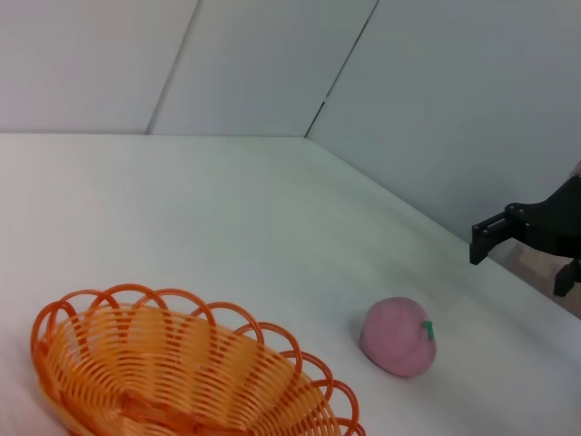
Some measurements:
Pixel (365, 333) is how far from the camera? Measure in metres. 0.456
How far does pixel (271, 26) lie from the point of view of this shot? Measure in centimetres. 67.9
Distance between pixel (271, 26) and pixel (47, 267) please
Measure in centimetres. 42.5
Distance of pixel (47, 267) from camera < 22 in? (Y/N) Y
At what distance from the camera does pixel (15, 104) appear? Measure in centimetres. 48.2
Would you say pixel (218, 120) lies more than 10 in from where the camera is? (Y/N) Y
